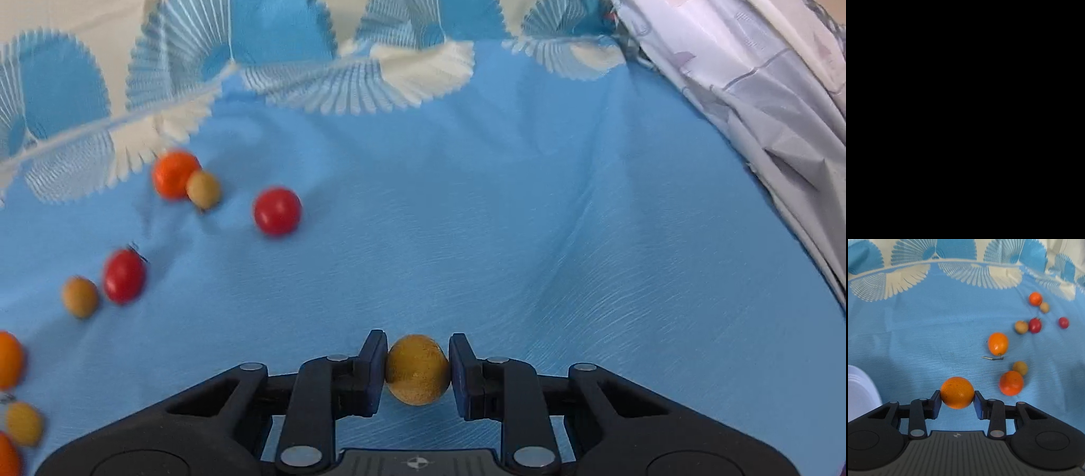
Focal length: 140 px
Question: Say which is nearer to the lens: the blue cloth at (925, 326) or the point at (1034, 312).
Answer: The blue cloth at (925, 326).

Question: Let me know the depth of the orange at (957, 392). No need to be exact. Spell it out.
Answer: Twelve centimetres.

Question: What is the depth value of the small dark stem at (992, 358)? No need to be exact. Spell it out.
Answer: Twenty-two centimetres.

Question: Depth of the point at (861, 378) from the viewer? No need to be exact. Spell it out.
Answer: Seventeen centimetres.

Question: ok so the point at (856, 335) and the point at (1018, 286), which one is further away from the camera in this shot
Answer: The point at (1018, 286).

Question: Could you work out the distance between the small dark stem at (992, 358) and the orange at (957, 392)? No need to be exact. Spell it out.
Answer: Twelve centimetres.

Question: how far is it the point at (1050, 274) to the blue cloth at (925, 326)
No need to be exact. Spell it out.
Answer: Fifty-three centimetres.

